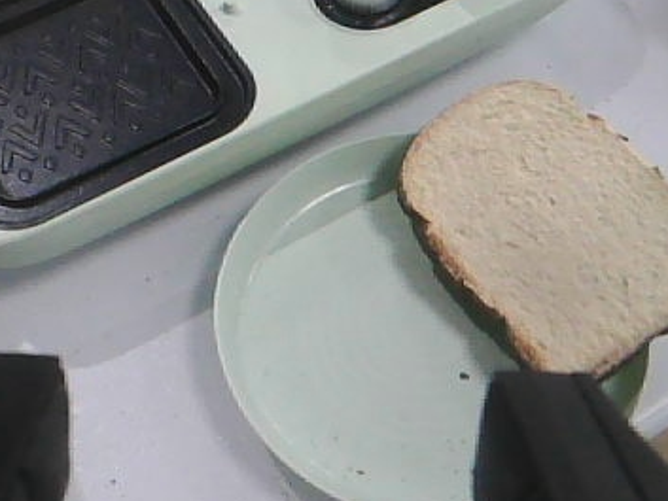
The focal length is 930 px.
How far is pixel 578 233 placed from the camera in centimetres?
40.4

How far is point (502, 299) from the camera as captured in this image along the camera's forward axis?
1.286 feet

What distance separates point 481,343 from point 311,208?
100mm

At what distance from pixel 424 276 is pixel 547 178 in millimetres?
70

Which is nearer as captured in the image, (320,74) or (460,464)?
(460,464)

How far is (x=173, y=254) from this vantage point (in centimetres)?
43.4

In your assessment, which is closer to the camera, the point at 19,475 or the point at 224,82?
the point at 19,475

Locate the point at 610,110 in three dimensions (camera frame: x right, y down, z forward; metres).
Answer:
(0.141, -0.072, 0.481)

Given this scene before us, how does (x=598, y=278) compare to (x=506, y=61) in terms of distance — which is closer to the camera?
(x=598, y=278)

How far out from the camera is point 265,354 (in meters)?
0.406

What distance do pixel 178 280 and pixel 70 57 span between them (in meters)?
0.115

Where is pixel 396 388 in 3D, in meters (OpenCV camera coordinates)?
(0.027, 0.059, 0.403)

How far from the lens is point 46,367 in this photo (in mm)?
109

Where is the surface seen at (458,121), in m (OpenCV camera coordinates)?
(0.057, -0.059, 0.428)

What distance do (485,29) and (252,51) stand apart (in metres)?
0.113

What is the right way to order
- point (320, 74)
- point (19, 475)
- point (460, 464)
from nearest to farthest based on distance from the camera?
point (19, 475) → point (460, 464) → point (320, 74)

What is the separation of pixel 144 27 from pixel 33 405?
35.6 cm

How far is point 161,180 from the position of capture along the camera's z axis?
391mm

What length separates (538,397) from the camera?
0.107 meters

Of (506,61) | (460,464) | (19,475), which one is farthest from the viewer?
(506,61)

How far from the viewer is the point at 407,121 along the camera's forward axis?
0.474m

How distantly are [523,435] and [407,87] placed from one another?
36.7 centimetres

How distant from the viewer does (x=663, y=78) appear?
491 millimetres
